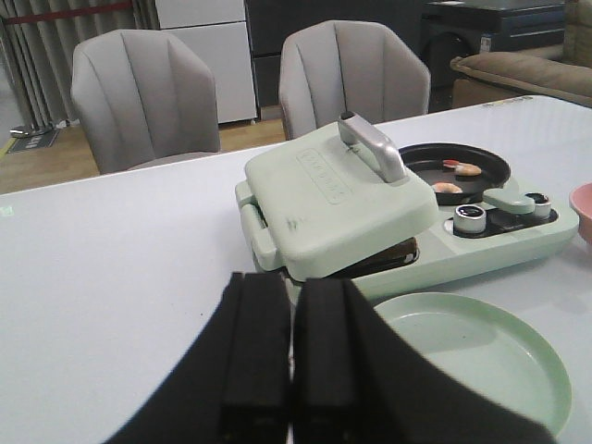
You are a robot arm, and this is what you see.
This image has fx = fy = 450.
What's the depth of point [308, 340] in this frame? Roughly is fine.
Around 9 centimetres
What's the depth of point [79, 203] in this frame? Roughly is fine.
Around 78 centimetres
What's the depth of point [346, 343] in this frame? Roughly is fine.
Around 9 centimetres
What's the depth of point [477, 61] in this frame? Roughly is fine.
Around 183 centimetres
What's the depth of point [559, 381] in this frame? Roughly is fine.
Around 38 centimetres
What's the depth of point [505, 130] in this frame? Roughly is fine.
Around 93 centimetres
